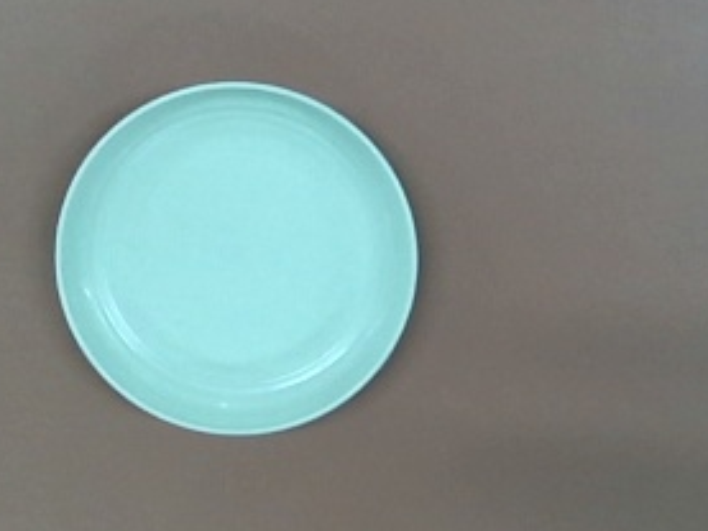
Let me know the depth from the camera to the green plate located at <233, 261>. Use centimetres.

~56.0 centimetres

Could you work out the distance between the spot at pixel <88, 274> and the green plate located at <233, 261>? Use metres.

~0.082 metres

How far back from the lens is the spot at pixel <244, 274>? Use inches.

~22.1 inches

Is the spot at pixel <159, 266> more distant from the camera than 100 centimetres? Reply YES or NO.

NO

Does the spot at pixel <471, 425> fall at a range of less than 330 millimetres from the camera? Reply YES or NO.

NO

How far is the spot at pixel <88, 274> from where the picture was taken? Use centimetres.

~54.9 centimetres

